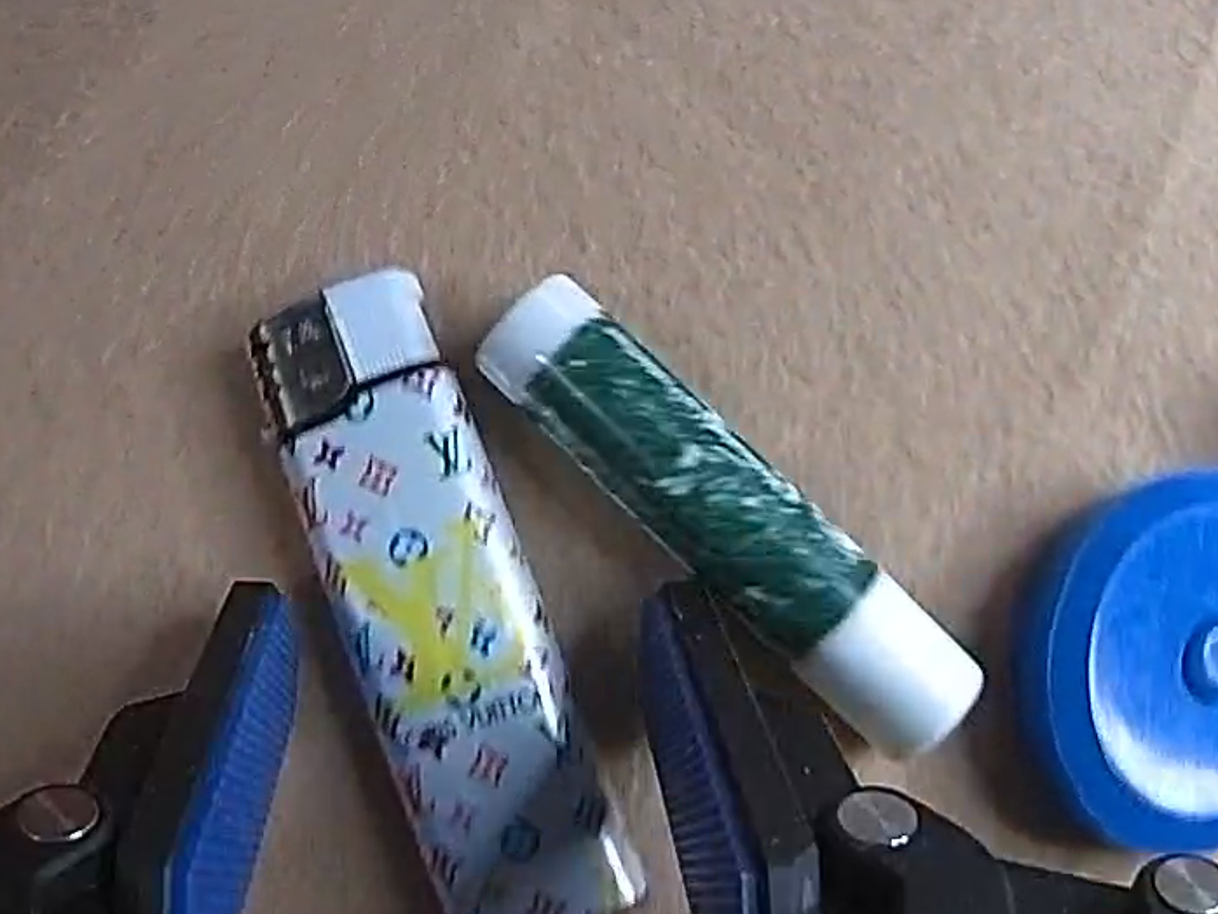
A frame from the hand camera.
Q: Panning a tight window horizontally from the lighter toward the round blue disc: is that a pan to the right or left?
1. right
2. left
A: 1.
Q: If the round blue disc got shoved away from the lighter, would it move to the right from the camera's view?
1. yes
2. no
A: 1.
